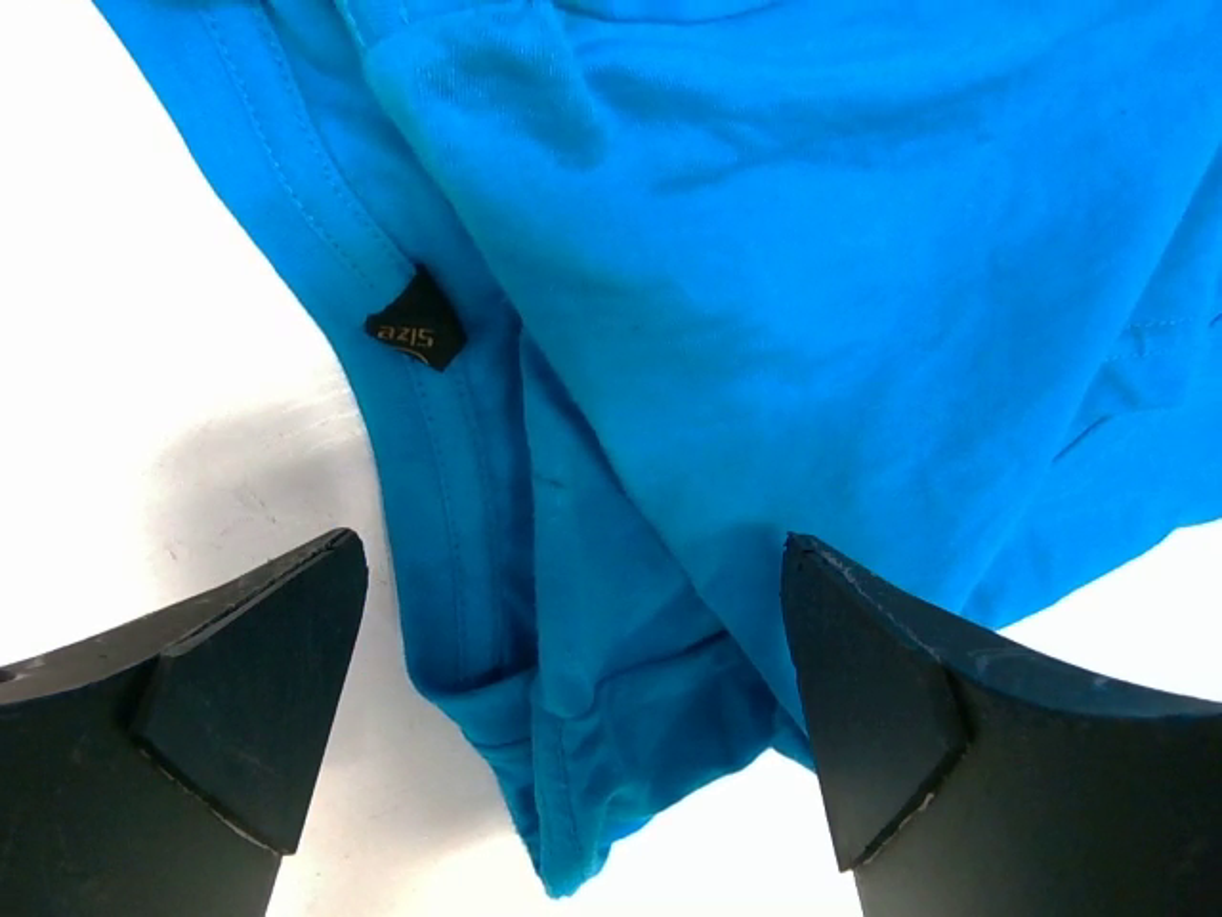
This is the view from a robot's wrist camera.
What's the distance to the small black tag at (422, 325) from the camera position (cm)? around 14.4 cm
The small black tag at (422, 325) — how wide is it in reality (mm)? around 15 mm
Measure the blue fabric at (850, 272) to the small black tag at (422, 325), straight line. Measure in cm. around 8.5 cm
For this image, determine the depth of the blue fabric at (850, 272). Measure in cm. around 14.8 cm
